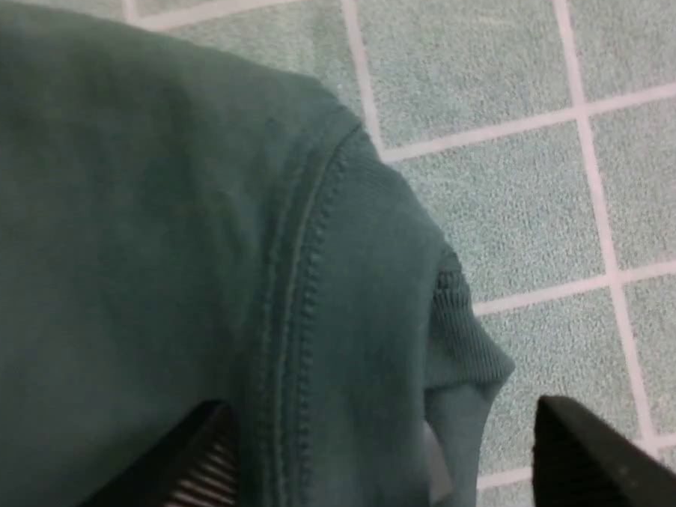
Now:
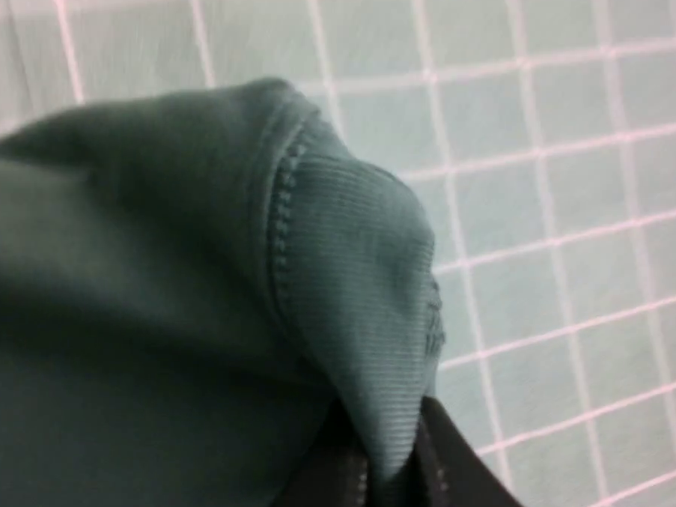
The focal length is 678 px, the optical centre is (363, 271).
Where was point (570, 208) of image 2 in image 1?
out of view
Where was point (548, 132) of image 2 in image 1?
out of view
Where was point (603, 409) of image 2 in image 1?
out of view
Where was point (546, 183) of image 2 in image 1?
out of view
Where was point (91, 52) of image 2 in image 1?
out of view
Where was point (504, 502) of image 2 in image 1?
on the gripper
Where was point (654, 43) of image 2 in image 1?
out of view
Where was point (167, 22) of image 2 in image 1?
out of view
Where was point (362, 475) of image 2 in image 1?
on the gripper
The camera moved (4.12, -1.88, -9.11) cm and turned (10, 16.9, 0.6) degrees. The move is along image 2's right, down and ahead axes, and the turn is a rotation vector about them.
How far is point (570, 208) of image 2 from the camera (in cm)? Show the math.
Same point in image 1: out of view, so can't triangulate
Estimated depth ≈ 33.4 cm
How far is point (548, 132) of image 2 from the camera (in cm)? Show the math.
Same point in image 1: out of view, so can't triangulate
Estimated depth ≈ 33.2 cm
